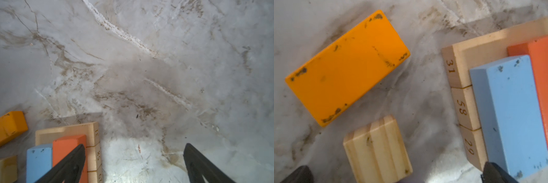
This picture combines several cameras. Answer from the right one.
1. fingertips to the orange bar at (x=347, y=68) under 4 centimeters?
no
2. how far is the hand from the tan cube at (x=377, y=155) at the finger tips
I'd put it at 0.6 inches.
